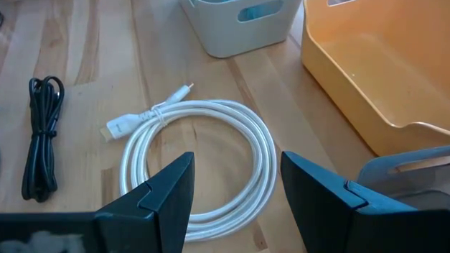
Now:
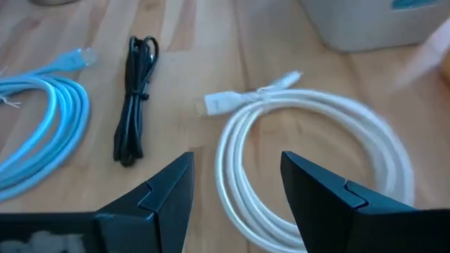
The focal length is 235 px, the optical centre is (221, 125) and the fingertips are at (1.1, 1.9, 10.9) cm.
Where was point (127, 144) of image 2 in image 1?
[34, 182]
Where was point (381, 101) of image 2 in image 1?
[259, 95]
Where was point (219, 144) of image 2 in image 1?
[122, 162]
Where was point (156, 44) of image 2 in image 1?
[59, 82]
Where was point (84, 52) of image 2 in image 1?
out of view
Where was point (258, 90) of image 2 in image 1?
[152, 108]
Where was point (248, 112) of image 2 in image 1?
[147, 128]
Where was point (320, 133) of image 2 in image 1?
[212, 133]
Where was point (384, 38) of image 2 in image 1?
[248, 43]
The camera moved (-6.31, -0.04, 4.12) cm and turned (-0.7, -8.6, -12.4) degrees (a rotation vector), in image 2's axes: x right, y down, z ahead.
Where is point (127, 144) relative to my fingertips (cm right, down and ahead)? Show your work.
Same point in image 1: (34, 182)
Lens distortion: small
Without the rotation = (34, 182) rotated by (0.7, 8.6, 12.4) degrees = (79, 140)
Parallax in x = 79 - 127 = -48 px
Pixels from centre = 79 - 221 = -142 px
Depth = (focal length * move right - pixels from centre * move ahead) / parallax = (235 * (-6.31) - (-142) * 4.12) / (-48) = (-1482.85 - (-585.04)) / (-48) = -897.81 / (-48) = 18.7 cm
Right of the camera = (x - centre x) * depth / focal length = (127 - 221) * 18.7 / 235 = -7.5 cm
Down from the camera = (y - centre y) * depth / focal length = (144 - 125) * 18.7 / 235 = 1.5 cm
From the fingertips = (right, down, depth) - fingertips = (-7.5, 1.5, 18.7) - (1.1, 1.9, 10.9) = (-8.6, -0.4, 7.8) cm
Would the fingertips close on that exact spot? no
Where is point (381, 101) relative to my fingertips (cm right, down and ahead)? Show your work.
Same point in image 1: (259, 95)
Lens distortion: small
Without the rotation = (259, 95) rotated by (0.7, 8.6, 12.4) degrees = (302, 104)
Parallax in x = 302 - 381 = -79 px
Pixels from centre = 302 - 221 = 81 px
Depth = (focal length * move right - pixels from centre * move ahead) / parallax = (235 * (-6.31) - 81 * 4.12) / (-79) = (-1482.85 - 333.72) / (-79) = -1816.57 / (-79) = 23.0 cm
Right of the camera ~ 15.9 cm
Down from the camera ~ -2.4 cm
From the fingertips = (right, down, depth) - fingertips = (15.9, -2.4, 23.0) - (1.1, 1.9, 10.9) = (14.8, -4.3, 12.1) cm
Would the fingertips close on that exact spot? no
